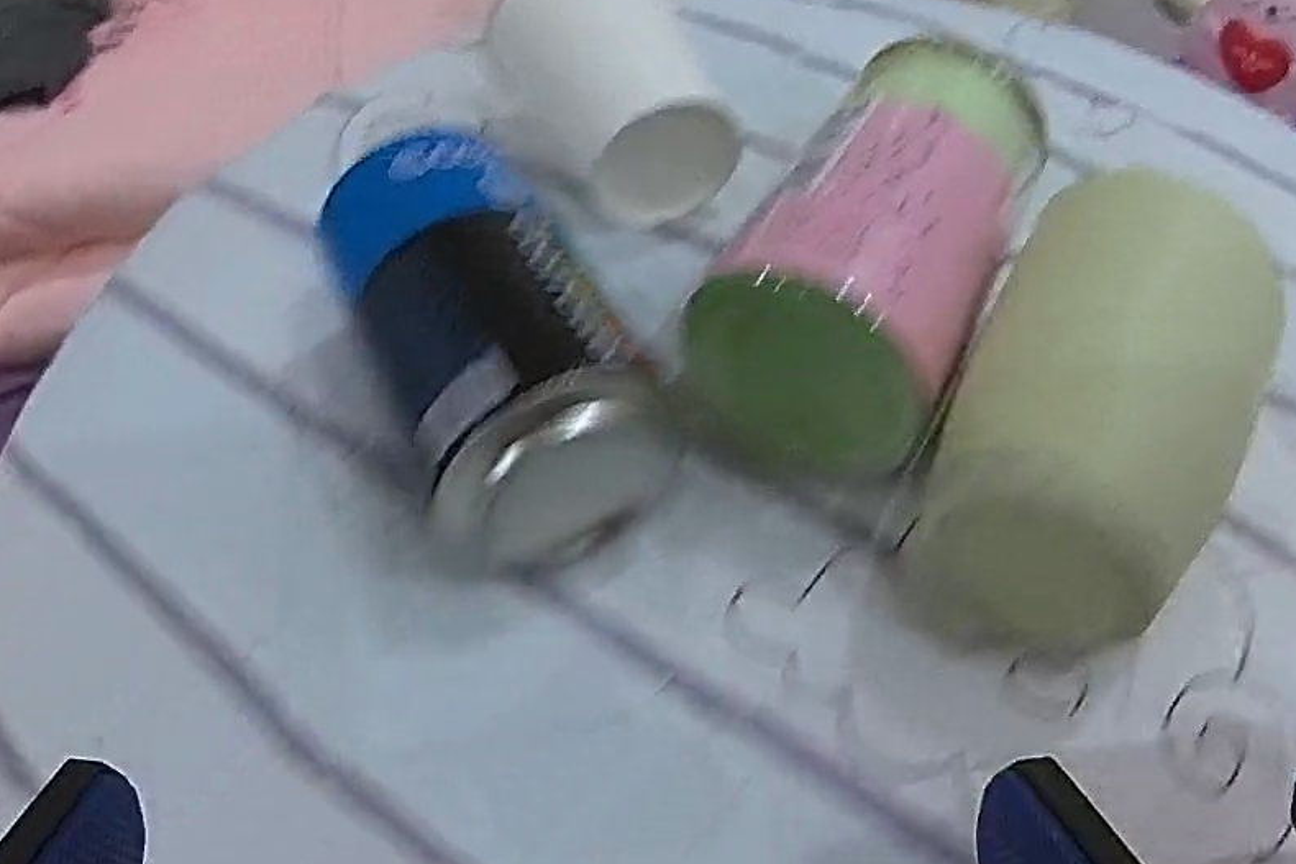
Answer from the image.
the blue-black can at <525, 394> z distance from camera ... 8.3 in
the white paper cup at <607, 97> camera range ... 11.7 in
breadth of the blue-black can at <525, 394> ... 2.1 in
